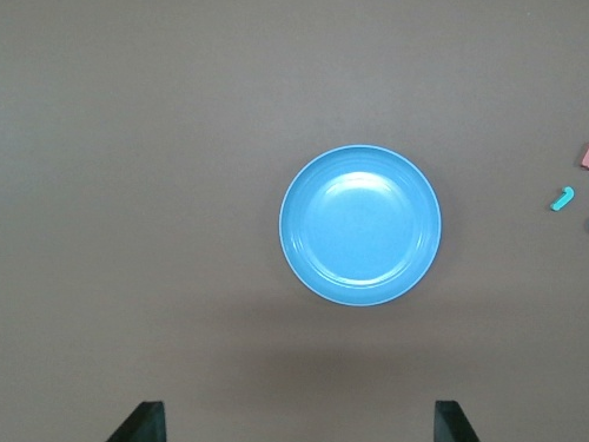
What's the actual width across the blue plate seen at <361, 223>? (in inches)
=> 7.8
